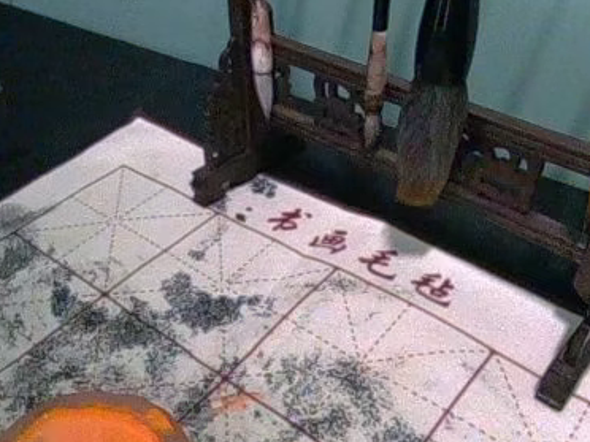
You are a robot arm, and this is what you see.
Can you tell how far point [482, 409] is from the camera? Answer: About 29.5 centimetres
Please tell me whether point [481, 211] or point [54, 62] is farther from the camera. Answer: Point [54, 62]
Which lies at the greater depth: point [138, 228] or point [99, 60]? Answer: Point [99, 60]
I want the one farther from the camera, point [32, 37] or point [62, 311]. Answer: Point [32, 37]
